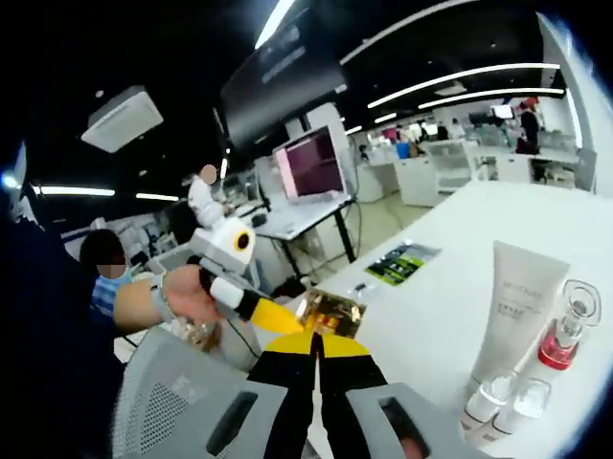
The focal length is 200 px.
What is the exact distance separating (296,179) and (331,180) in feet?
0.634

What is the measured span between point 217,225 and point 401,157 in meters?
3.039

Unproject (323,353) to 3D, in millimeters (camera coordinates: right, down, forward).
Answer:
(2, 52, 82)

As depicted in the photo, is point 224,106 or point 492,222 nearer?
point 492,222

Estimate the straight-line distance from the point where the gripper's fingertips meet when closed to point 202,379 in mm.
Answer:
175

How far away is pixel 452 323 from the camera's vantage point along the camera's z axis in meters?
0.239

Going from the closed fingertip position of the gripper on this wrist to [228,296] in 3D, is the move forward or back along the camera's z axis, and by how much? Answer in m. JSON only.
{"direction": "forward", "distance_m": 0.050}

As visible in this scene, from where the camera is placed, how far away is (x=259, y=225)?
70.4cm

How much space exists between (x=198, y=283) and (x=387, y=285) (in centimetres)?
33.7

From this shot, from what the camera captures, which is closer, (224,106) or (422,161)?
(224,106)

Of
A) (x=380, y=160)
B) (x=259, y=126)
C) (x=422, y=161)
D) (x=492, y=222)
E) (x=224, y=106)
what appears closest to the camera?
(x=492, y=222)

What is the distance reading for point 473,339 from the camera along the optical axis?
194 millimetres

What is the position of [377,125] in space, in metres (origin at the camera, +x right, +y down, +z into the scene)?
(1.458, -2.828, 4.325)

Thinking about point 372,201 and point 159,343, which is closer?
point 159,343

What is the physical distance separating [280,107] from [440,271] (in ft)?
2.104

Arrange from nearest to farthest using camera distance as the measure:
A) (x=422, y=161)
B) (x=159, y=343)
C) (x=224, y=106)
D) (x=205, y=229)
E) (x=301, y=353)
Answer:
(x=301, y=353), (x=159, y=343), (x=205, y=229), (x=224, y=106), (x=422, y=161)

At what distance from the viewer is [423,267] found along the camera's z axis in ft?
1.281

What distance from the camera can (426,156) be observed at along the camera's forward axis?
7.342 ft

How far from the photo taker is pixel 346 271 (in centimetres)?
49.6

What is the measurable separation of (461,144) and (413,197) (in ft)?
4.715

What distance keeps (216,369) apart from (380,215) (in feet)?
10.085

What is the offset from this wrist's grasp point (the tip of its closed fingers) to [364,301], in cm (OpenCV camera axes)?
(7.5, 6.4, 24.0)

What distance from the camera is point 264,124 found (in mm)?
620

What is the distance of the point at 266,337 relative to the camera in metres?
0.358

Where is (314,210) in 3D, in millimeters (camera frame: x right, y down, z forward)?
(-14, -87, 616)

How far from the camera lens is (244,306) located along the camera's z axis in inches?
6.97

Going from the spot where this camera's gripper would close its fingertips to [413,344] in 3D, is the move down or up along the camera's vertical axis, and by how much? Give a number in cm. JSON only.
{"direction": "down", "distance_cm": 9.6}
